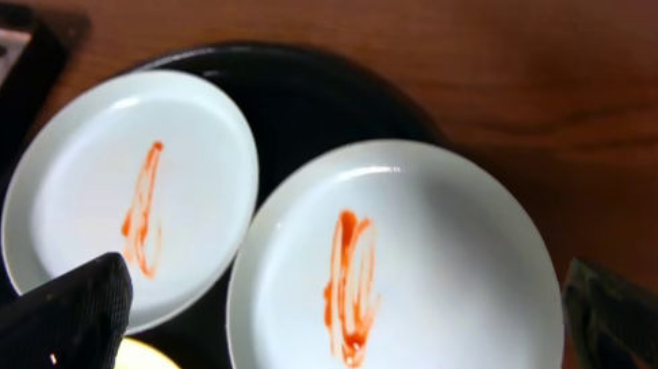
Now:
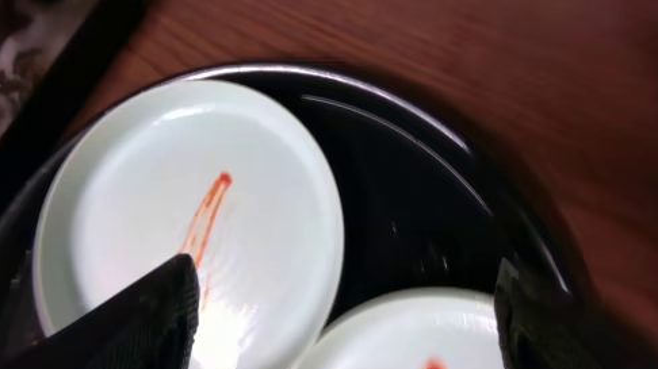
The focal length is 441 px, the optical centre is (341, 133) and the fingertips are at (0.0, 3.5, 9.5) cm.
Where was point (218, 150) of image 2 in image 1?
[149, 127]
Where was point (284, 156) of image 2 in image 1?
[205, 119]
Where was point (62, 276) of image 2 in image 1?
[27, 257]
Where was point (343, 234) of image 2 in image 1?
[258, 163]
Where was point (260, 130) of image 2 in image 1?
[182, 105]
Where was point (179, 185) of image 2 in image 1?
[121, 162]
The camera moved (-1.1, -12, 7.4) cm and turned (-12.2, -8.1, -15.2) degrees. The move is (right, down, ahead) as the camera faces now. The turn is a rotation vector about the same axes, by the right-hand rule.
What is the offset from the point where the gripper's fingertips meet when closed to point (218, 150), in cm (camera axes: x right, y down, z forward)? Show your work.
In image 1: (149, 127)
Lens distortion: small
Corrected for the turn = (149, 127) rotated by (12.2, 8.1, 15.2) degrees = (234, -7)
Shift in y = -7 − 150 = -157 px
Pixels from centre = -7 − 133 = -140 px
Depth = (focal length × move down − pixels from centre × move ahead) ÷ shift = (441 × (-12) − (-140) × 7.4) ÷ (-157) = (-5292 − (-1036)) ÷ (-157) = -4256 ÷ (-157) = 27.1 cm
Right of the camera = (x − centre x) × depth ÷ focal length = (218 − 341) × 27.1 ÷ 441 = -7.6 cm
Down from the camera = (y − centre y) × depth ÷ focal length = (150 − 133) × 27.1 ÷ 441 = 1.0 cm
From the fingertips = (right, down, depth) − fingertips = (-7.6, 1.0, 27.1) − (0.0, 3.5, 9.5) = (-7.6, -2.5, 17.6) cm
Is that point where the fingertips would close? no
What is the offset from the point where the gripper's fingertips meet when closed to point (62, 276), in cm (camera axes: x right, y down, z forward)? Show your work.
In image 1: (27, 257)
Lens distortion: small
Corrected for the turn = (27, 257) rotated by (12.2, 8.1, 15.2) degrees = (109, 85)
Shift in y = 85 − 276 = -191 px
Pixels from centre = 85 − 133 = -48 px
Depth = (focal length × move down − pixels from centre × move ahead) ÷ shift = (441 × (-12) − (-48) × 7.4) ÷ (-191) = (-5292 − (-355.2)) ÷ (-191) = -4936.8 ÷ (-191) = 25.8 cm
Right of the camera ≈ -16.5 cm
Down from the camera ≈ 8.5 cm
From the fingertips = (right, down, depth) − fingertips = (-16.5, 8.5, 25.8) − (0.0, 3.5, 9.5) = (-16.5, 5.0, 16.3) cm
Is that point where the fingertips would close? no
